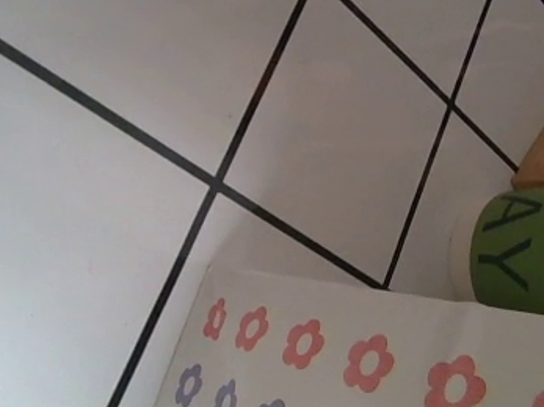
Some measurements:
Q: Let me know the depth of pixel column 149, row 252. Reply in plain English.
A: Pixel column 149, row 252 sits 21.2 centimetres from the camera.
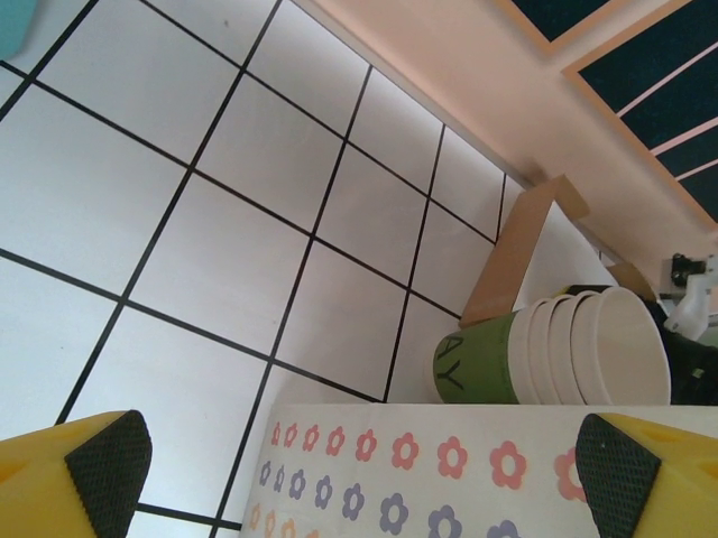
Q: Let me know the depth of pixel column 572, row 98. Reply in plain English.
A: Pixel column 572, row 98 sits 45.1 centimetres from the camera.
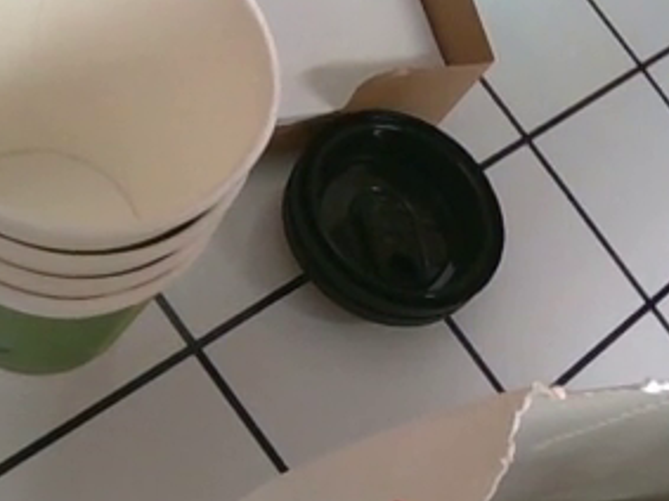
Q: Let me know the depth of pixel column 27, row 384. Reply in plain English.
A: Pixel column 27, row 384 sits 32.9 centimetres from the camera.
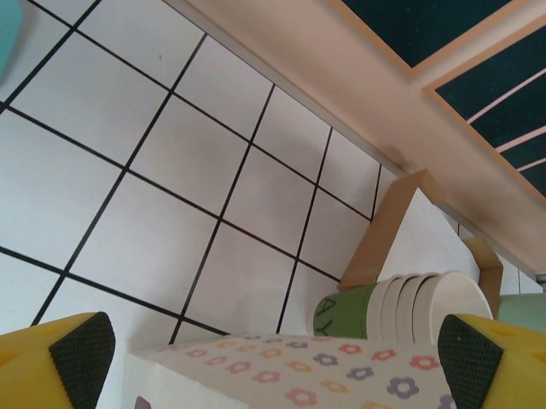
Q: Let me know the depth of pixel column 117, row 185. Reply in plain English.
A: Pixel column 117, row 185 sits 29.4 centimetres from the camera.
